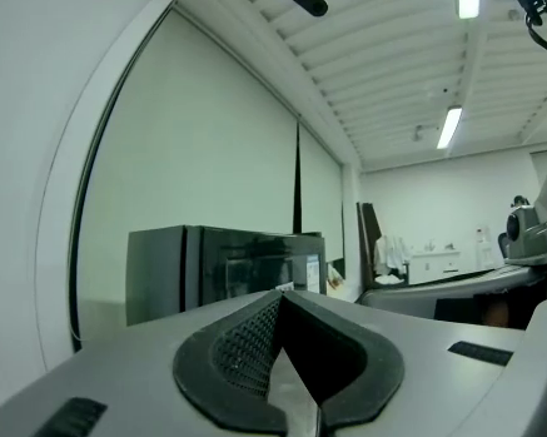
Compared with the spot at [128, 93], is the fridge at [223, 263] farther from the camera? Nope.
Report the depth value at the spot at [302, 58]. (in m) Approximately 1.688 metres.
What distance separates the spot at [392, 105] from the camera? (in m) Approximately 2.245 metres.
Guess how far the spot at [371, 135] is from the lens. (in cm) Approximately 308.5 centimetres.
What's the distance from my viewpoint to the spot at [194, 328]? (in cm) Approximately 6.8 centimetres.
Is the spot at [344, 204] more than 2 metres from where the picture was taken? Yep.
